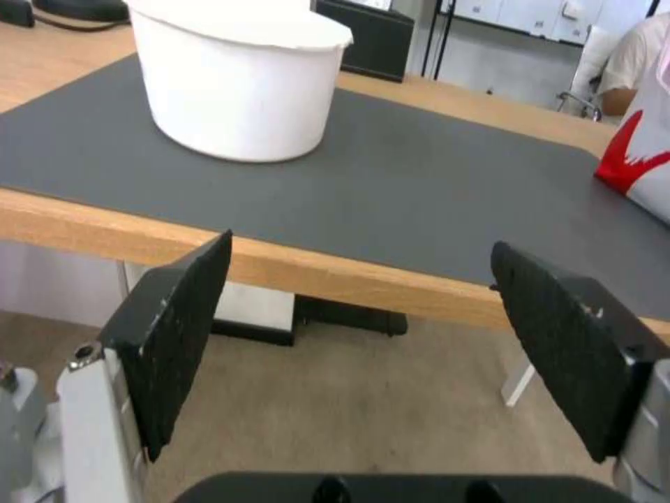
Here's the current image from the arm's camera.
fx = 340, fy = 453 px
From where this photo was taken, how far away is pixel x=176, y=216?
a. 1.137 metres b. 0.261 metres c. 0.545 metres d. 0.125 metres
b
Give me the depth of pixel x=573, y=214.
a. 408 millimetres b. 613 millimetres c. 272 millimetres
a
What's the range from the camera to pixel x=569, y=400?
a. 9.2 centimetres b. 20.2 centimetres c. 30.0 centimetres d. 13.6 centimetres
a
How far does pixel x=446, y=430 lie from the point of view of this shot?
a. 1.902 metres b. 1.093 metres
b
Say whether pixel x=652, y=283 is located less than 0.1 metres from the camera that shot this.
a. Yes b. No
b
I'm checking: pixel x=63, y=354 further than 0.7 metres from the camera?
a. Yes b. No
a
